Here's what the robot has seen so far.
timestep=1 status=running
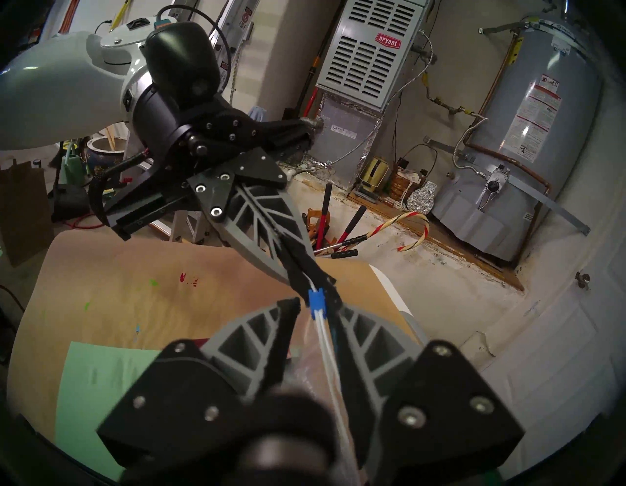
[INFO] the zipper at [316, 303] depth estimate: 11.4 centimeters
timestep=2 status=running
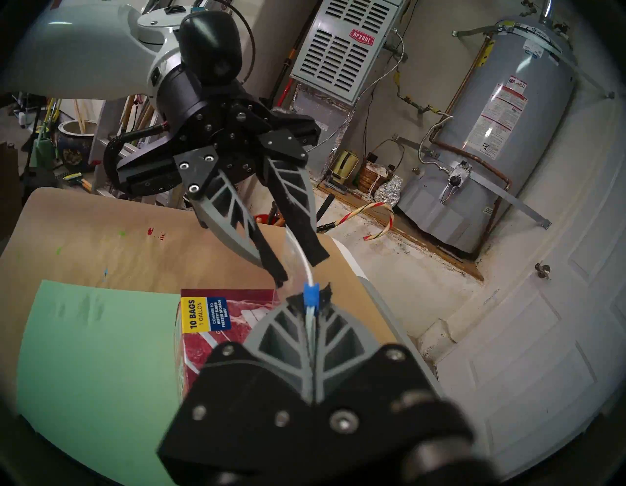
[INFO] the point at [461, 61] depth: 143.0 centimeters
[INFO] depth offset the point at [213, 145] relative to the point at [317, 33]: -83.4 centimeters
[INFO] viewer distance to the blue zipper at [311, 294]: 11.6 centimeters
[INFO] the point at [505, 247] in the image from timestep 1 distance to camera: 119.4 centimeters
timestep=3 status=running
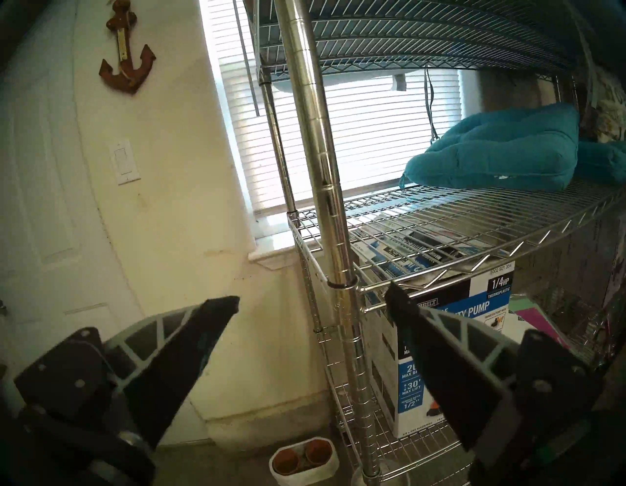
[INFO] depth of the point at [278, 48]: 41.6 centimeters
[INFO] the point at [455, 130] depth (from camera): 74.3 centimeters
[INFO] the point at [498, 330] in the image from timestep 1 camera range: 120.4 centimeters
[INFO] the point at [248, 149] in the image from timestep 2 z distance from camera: 19.2 centimeters
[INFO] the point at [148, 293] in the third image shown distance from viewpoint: 68.4 centimeters
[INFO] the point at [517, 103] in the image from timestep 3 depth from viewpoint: 73.7 centimeters
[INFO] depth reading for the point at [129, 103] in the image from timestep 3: 54.0 centimeters
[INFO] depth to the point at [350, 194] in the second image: 143.8 centimeters
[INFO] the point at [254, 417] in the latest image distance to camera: 83.7 centimeters
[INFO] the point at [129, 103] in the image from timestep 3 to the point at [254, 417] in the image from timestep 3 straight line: 112.1 centimeters
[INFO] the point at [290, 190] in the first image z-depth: 136.6 centimeters
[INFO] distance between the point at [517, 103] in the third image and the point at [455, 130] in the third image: 33.9 centimeters
